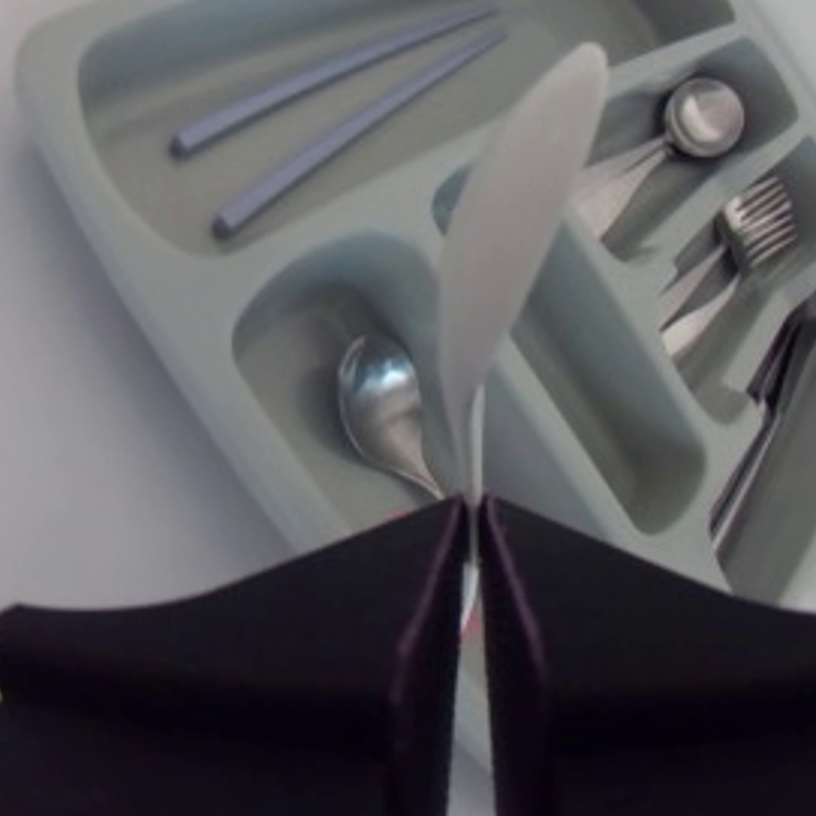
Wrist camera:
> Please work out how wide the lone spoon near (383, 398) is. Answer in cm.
2.1
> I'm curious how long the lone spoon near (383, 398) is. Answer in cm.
3.8
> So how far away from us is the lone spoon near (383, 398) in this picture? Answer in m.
0.185
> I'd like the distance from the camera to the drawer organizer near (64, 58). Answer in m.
0.138
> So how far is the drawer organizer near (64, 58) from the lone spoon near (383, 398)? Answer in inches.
4.9
